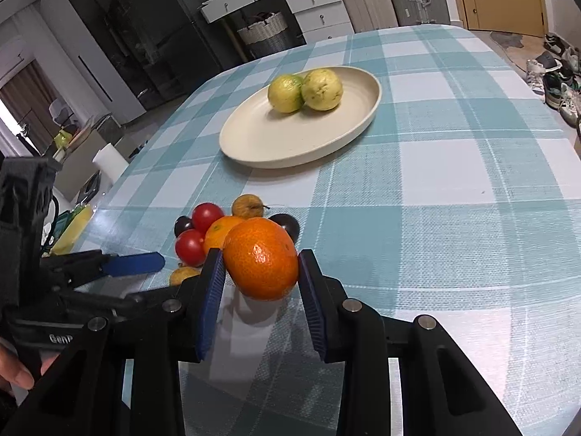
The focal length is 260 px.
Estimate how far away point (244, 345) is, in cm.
15.7
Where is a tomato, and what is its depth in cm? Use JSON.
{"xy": [205, 213], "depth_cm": 22.1}
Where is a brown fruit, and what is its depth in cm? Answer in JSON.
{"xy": [247, 205], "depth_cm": 22.0}
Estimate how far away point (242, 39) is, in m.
1.82
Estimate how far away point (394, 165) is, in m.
0.20
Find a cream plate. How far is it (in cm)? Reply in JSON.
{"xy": [263, 138], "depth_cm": 32.2}
